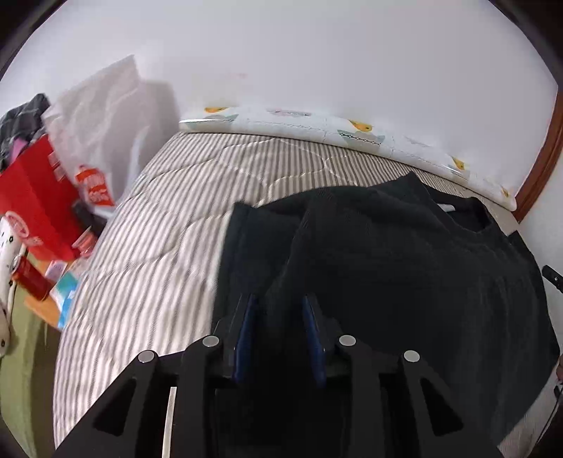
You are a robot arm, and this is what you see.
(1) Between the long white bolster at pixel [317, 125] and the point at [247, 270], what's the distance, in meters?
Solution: roughly 0.271 m
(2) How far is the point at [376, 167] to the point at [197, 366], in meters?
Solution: roughly 0.348 m
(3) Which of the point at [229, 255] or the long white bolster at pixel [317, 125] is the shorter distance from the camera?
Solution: the point at [229, 255]
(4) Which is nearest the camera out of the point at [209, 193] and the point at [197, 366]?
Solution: the point at [197, 366]
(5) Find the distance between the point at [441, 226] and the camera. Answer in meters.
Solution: roughly 0.192 m
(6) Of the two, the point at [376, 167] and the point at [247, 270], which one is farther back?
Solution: the point at [376, 167]
